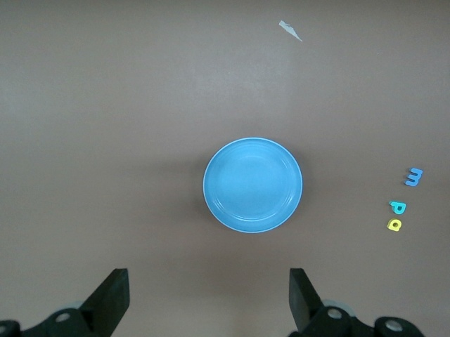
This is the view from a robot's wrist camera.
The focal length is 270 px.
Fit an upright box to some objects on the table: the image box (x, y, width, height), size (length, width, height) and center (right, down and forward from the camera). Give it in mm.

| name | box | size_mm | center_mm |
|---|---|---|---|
| blue plate | [203, 138, 99, 95] | [192, 189, 20] | [56, 35, 555] |

